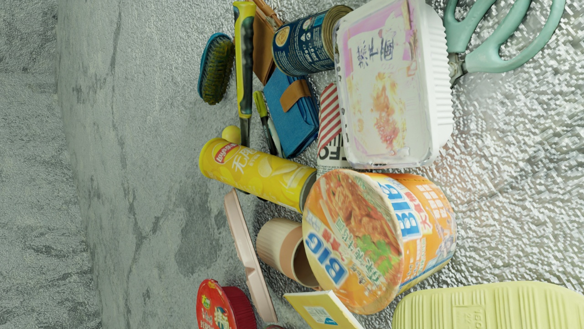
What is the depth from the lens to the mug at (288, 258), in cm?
63.4
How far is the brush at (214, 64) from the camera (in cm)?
82.4
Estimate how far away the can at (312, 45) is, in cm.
55.0
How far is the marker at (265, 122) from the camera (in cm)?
72.7
